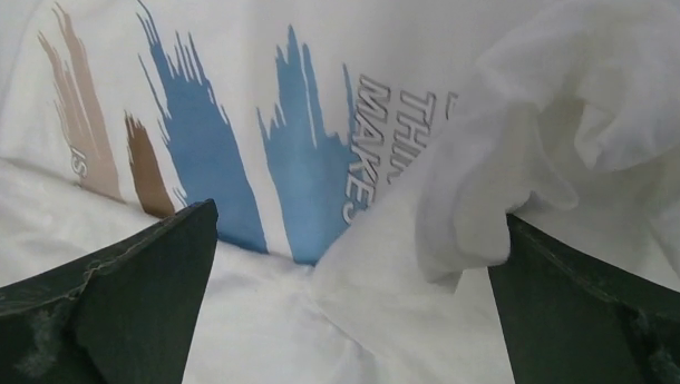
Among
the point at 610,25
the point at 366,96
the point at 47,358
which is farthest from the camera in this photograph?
the point at 366,96

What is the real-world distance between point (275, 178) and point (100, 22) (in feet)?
0.394

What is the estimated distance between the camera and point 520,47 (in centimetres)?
12.1

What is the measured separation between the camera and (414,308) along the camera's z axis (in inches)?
7.20

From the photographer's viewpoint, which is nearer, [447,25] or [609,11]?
[609,11]

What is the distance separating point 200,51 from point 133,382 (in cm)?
14.4

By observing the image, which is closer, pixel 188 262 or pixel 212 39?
pixel 188 262

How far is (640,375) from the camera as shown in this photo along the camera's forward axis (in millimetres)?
69

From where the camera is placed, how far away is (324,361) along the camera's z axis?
8.44 inches

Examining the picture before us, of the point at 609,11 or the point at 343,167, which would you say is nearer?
the point at 609,11

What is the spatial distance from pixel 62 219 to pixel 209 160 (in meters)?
0.132

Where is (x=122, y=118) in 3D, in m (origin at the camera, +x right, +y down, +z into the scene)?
(-0.108, -0.037, 0.242)

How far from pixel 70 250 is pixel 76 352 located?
0.817 ft

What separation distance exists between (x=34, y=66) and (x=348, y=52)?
200 mm

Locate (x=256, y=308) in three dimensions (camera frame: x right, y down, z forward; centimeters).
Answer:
(-3.8, 5.4, 22.8)

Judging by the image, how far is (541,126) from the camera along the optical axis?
0.423 ft

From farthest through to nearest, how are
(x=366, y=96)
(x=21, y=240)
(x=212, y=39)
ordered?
1. (x=21, y=240)
2. (x=212, y=39)
3. (x=366, y=96)

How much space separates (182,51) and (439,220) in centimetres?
13.8

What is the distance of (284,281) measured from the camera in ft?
0.703

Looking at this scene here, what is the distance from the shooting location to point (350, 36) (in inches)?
6.58

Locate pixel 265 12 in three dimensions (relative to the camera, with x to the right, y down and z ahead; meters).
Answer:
(-0.028, -0.069, 0.182)

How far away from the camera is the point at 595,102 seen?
122 mm

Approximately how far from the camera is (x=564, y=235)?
0.474 feet
